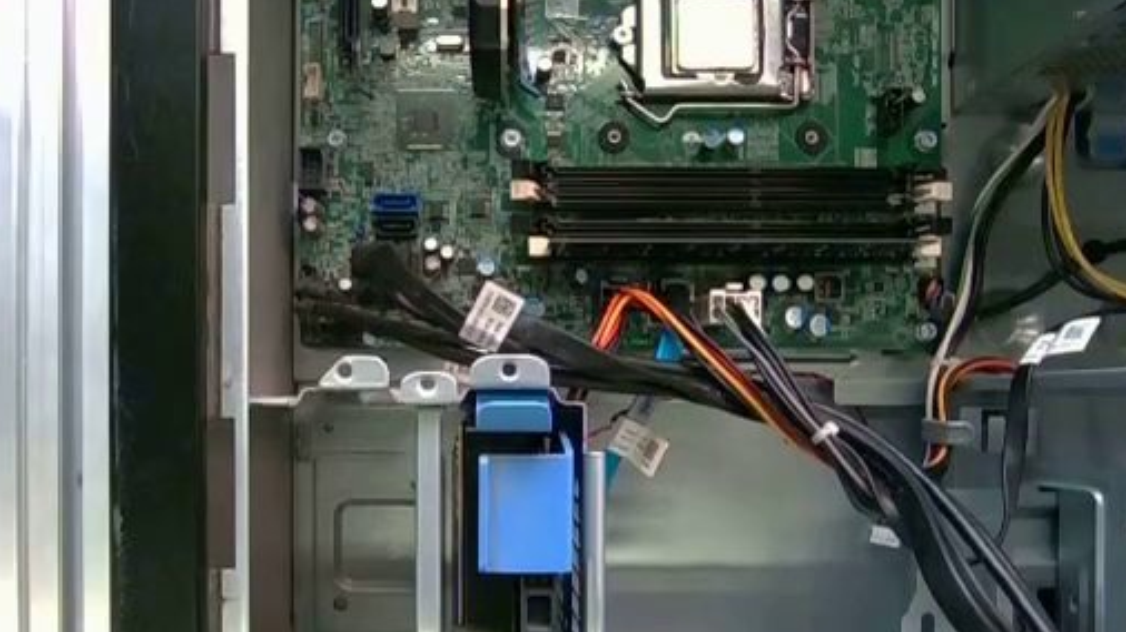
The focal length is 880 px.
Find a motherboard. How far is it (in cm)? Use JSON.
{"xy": [588, 81], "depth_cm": 33.2}
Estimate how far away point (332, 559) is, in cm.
34.9
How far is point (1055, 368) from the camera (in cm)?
26.4
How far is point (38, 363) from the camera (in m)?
0.354
